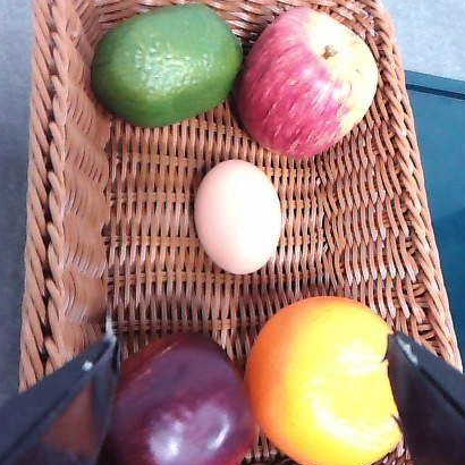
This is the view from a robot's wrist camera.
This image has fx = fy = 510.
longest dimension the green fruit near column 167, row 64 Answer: ~3.1 inches
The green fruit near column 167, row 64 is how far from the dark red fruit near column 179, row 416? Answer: ~6.1 inches
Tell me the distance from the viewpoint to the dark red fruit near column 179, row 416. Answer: ~7.4 inches
